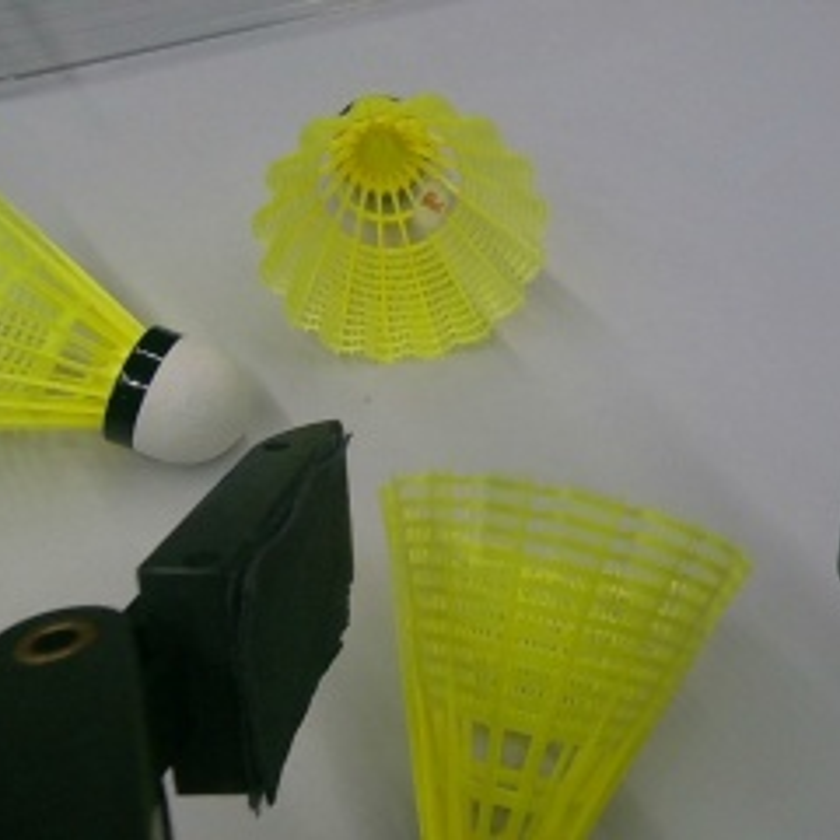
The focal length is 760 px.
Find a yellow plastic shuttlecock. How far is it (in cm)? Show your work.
Location: (565, 589)
Endpoints: (400, 656), (694, 656)
Apparent span = 694 - 400 = 294 px
Real span ~ 4.5 cm
Distance from the camera = focal length * real span / apparent span = 760 * 4.5 / 294 = 11.6 cm
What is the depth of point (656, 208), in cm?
23.4
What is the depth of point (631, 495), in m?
0.176
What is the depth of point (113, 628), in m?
0.064
